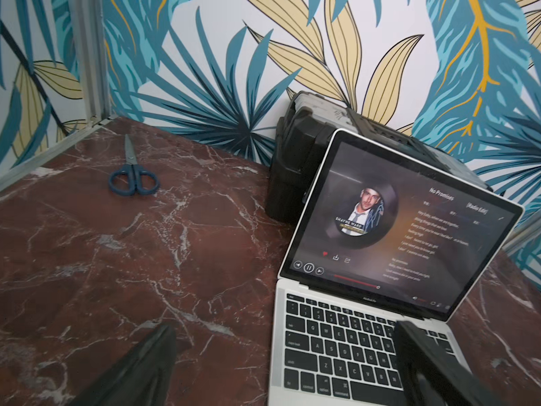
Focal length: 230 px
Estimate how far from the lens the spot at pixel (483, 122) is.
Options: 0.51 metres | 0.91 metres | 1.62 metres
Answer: 0.51 metres
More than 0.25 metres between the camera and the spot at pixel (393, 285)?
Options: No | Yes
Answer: Yes
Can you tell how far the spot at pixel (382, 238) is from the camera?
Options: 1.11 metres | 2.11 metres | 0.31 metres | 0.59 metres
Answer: 0.31 metres
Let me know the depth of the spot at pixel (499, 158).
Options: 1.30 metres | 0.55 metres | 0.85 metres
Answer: 0.55 metres
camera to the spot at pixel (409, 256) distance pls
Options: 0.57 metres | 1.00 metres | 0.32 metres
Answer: 0.32 metres
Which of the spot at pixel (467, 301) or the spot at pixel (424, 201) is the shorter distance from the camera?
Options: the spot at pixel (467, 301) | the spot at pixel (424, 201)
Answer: the spot at pixel (424, 201)
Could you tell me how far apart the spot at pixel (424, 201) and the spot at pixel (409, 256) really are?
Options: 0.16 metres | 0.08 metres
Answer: 0.08 metres
